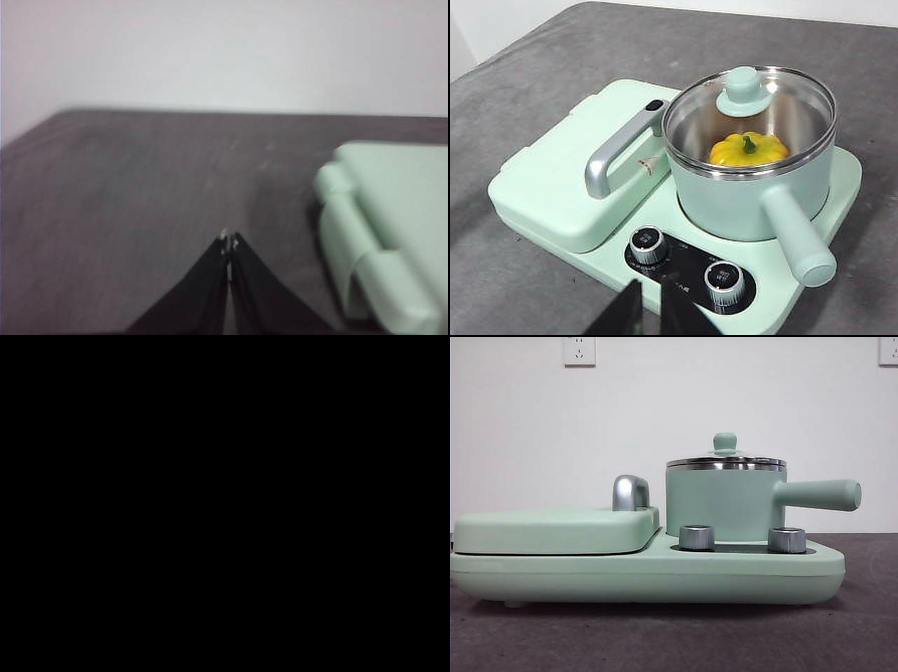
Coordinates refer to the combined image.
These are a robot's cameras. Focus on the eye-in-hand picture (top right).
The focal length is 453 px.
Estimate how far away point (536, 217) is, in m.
0.465
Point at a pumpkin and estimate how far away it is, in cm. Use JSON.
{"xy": [749, 149], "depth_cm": 42.2}
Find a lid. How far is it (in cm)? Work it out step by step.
Pixel: (751, 106)
Endpoints: (663, 129), (835, 115)
Span in pixels = sqrt((835 - 663)^2 + (129 - 115)^2) = 173 px
Real span ≈ 15.2 cm
Depth = focal length * real span / span in pixels = 453 * 15.2 / 173 = 39.8 cm
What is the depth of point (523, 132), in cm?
75.1
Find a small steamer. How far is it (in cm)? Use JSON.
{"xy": [747, 181], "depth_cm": 37.3}
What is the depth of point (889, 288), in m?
0.423
